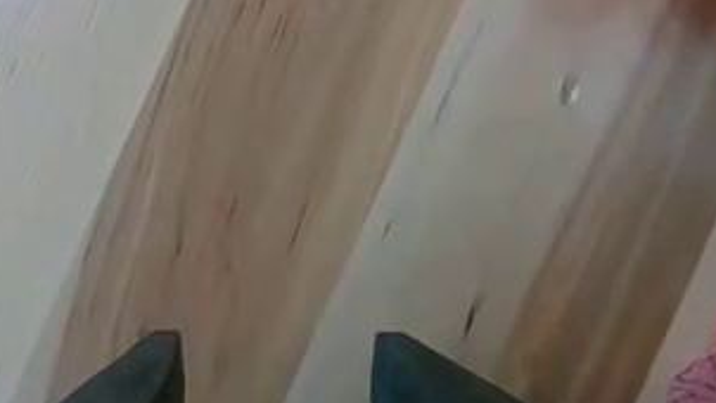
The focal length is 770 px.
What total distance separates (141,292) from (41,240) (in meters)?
0.022

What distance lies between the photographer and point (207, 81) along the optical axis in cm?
13.1

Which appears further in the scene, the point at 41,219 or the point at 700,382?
the point at 41,219

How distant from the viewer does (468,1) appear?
0.127 metres

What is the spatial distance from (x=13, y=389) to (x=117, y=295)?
0.084ft

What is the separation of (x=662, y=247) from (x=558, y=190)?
0.016m

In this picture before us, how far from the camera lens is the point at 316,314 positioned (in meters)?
0.121

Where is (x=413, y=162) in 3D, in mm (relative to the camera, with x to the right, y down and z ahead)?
(8, -6, 123)

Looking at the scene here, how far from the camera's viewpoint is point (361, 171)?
12.4cm

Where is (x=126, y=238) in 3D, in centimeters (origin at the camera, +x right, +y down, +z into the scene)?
(-4.0, 0.6, 12.7)

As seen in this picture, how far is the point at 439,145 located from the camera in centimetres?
12.3

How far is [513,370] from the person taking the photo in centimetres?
11.5

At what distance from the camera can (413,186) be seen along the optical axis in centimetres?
12.3

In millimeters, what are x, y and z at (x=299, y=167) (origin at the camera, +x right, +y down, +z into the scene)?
(-10, -6, 126)

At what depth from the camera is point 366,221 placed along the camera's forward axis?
122mm

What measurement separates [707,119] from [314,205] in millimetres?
57

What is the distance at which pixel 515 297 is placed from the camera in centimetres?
11.7

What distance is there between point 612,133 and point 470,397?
52mm
